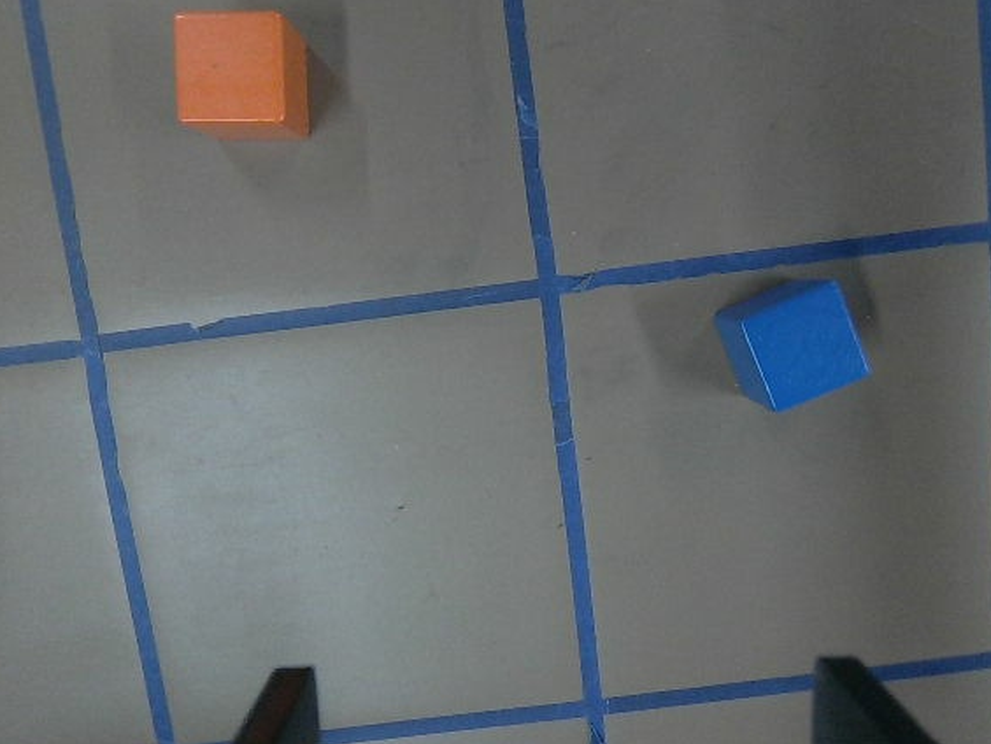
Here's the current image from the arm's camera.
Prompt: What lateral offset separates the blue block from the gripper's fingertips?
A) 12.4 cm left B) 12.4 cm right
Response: B)

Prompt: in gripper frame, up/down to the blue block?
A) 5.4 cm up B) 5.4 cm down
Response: A)

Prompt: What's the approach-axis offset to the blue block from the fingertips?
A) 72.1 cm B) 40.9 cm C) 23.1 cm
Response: C)

